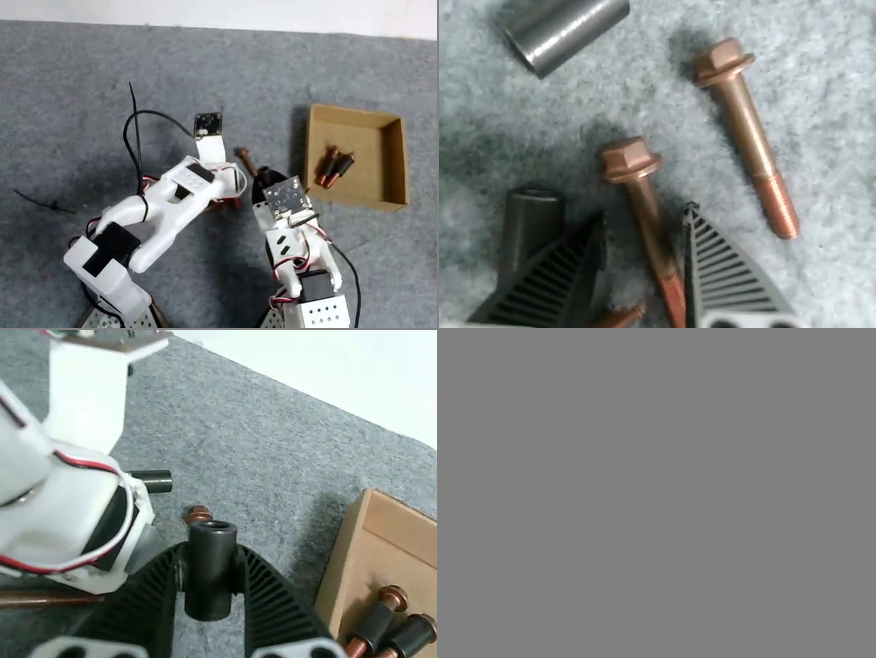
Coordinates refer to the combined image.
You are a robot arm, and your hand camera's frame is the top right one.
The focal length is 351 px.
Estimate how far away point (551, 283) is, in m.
0.095
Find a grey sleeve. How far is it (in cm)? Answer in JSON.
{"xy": [567, 27], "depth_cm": 9.8}
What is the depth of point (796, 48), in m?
0.127
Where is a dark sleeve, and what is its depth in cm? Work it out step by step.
Position in the image: (532, 218)
Edges: (501, 234), (552, 240)
Span in pixels = √((552 − 501)² + (240 − 234)²) = 51 px
Real span ≈ 1.5 cm
Depth = focal length × real span / span in pixels = 351 × 1.5 / 51 = 10.3 cm
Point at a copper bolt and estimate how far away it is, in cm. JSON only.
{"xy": [629, 159], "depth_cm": 10.5}
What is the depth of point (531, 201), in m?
0.104
